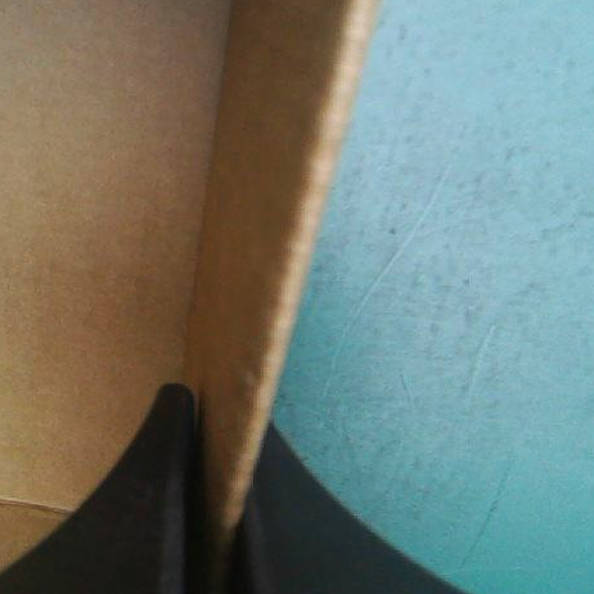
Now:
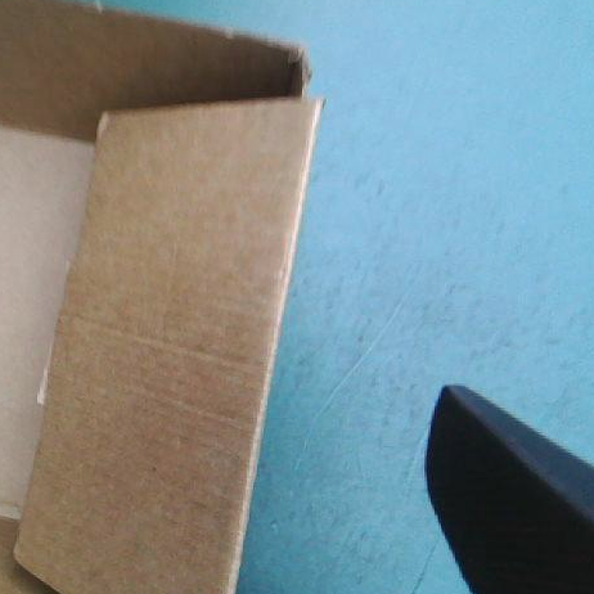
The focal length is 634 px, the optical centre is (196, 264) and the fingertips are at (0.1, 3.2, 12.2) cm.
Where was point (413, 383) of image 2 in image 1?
[467, 278]
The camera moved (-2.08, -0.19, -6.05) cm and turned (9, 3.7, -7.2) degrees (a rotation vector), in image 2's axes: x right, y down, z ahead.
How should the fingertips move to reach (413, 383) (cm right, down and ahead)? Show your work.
Match in image 1: (467, 278)
Lens distortion: small
With the camera's turn undone = (467, 278) rotated by (-9, -3.7, 7.2) degrees = (415, 408)
Shift in y = 408 - 383 = 25 px
Pixels from centre = 408 - 264 = 144 px
Depth = (focal length * move down - pixels from centre * move ahead) / shift = (634 * (-0.19) - 144 * (-6.05)) / 25 = (-120.46 - (-871.2)) / 25 = 750.74 / 25 = 30.0 cm
Right of the camera = (x - centre x) * depth / focal length = (413 - 196) * 30.0 / 634 = 10.3 cm
Down from the camera = (y - centre y) * depth / focal length = (383 - 264) * 30.0 / 634 = 5.6 cm
From the fingertips = (right, down, depth) - fingertips = (10.3, 5.6, 30.0) - (0.1, 3.2, 12.2) = (10.2, 2.4, 17.8) cm
Between the fingers? no
